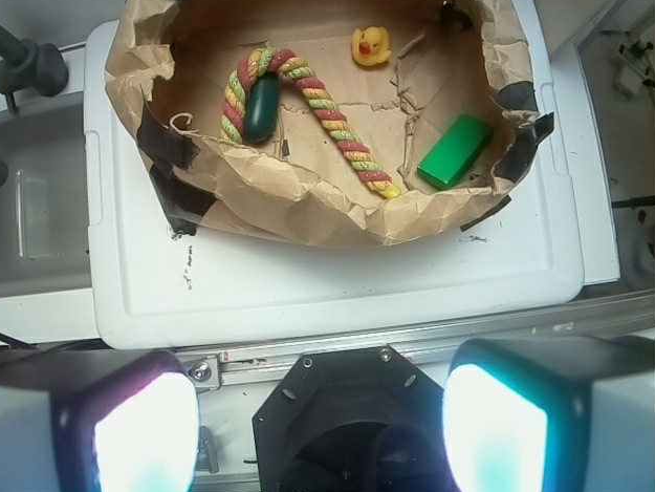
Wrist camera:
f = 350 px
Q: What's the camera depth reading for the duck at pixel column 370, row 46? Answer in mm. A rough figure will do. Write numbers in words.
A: Two hundred seventy-one millimetres
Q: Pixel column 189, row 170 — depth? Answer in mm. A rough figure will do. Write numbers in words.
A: One hundred ninety-two millimetres
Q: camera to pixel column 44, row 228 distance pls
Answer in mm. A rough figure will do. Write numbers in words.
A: Two hundred ninety-three millimetres
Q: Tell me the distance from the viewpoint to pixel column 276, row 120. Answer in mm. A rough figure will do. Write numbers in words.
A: Two hundred eighty-one millimetres
